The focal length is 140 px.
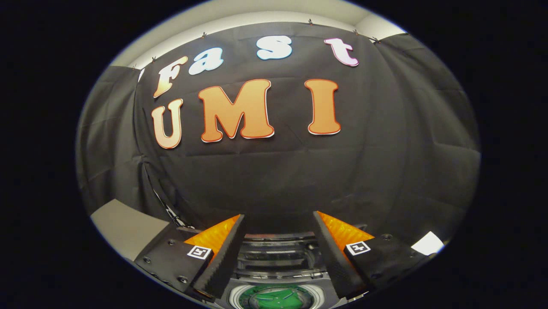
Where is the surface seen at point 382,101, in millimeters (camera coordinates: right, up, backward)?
(597, 380, -560)

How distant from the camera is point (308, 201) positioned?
0.693 meters

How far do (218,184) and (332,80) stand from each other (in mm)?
870

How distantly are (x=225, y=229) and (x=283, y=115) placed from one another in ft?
1.916

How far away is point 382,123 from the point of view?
0.582 metres

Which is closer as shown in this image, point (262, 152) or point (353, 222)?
point (262, 152)

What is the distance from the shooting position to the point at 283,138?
0.625 metres

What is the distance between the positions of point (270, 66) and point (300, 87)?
8.14 inches

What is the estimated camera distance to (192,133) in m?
0.645

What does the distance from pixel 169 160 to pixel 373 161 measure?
1217 millimetres

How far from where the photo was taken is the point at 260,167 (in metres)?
0.660

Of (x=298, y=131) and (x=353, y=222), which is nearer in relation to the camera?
(x=298, y=131)

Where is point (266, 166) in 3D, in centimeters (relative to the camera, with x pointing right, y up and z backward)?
(-5.2, -3.2, -65.8)

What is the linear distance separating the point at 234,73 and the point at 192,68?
35.0cm

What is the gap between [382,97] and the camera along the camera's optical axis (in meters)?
0.554

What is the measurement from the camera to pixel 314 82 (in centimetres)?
56.2

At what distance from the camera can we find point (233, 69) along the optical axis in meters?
0.563

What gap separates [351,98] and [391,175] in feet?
1.856

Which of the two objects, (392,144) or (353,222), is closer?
(392,144)

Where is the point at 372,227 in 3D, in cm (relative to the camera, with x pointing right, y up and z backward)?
(68.6, -55.1, -72.4)

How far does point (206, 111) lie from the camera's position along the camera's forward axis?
0.609 metres
